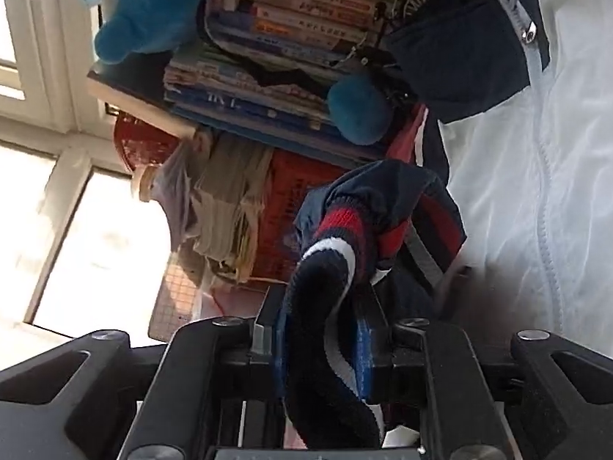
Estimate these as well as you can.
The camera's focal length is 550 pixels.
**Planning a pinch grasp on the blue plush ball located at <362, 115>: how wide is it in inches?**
2.5 inches.

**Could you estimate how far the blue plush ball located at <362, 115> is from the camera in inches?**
23.2 inches.

